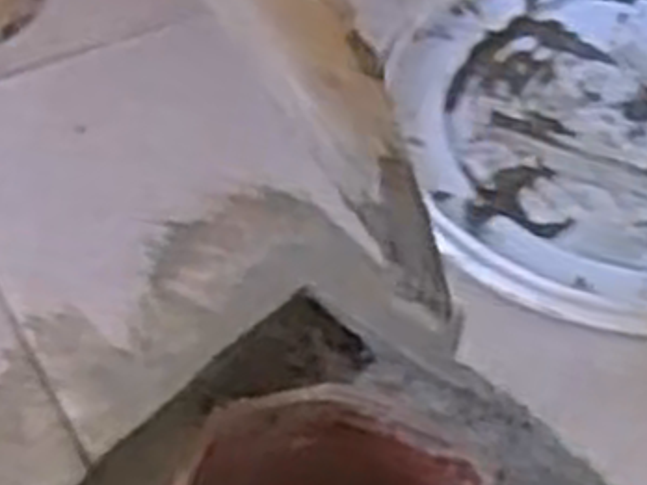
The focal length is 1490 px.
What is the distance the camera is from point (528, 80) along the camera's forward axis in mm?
512

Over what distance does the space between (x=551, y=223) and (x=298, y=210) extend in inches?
3.15

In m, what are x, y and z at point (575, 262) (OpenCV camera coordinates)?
(0.077, 0.006, 0.451)

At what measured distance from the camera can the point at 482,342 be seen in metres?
0.443

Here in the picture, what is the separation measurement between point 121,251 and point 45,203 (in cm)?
3.3

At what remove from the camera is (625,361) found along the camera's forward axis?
44.3 centimetres

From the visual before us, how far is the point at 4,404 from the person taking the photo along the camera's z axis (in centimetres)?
43.0

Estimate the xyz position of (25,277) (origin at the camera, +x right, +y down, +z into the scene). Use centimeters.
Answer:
(-9.0, 1.1, 45.9)

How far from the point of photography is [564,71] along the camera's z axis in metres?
0.513

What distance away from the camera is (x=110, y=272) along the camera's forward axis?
460 millimetres

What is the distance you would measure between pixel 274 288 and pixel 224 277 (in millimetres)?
16

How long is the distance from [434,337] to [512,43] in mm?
128

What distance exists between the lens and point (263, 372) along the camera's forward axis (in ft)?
1.563

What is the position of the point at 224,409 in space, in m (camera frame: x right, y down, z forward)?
(-0.029, 0.050, 0.444)

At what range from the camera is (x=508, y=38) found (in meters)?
0.522

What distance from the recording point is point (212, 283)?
1.497ft
